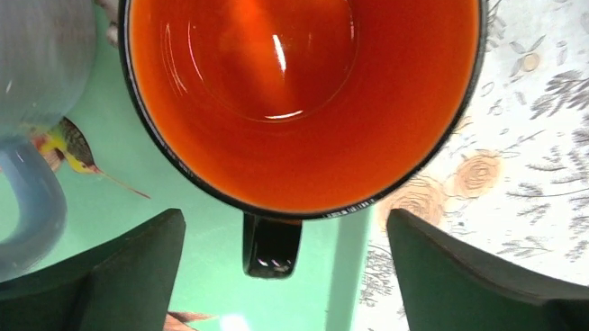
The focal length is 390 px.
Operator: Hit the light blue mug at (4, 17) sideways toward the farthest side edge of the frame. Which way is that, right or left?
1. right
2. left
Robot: 1. right
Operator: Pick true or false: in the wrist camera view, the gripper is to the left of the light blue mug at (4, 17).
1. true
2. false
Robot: 2. false
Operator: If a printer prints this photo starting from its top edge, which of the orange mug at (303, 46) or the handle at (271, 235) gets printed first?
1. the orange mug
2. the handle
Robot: 1. the orange mug
